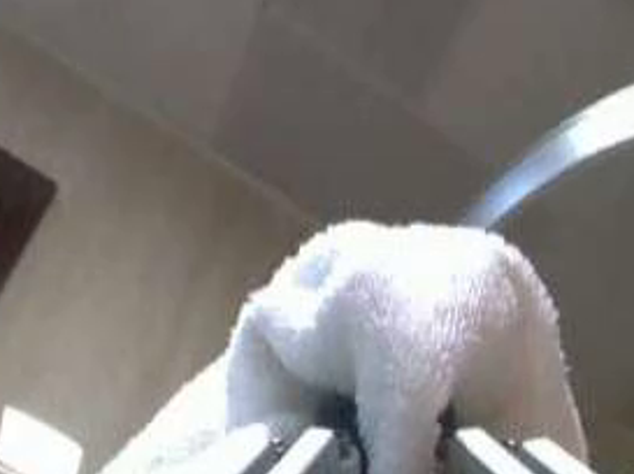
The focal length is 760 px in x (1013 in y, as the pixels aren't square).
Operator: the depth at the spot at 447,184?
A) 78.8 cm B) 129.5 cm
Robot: B
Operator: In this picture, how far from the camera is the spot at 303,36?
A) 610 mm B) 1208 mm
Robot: B
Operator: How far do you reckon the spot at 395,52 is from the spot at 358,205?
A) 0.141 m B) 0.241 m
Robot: B
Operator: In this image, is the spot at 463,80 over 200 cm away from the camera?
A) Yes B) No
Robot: B
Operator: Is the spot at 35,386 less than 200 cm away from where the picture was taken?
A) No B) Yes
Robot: B
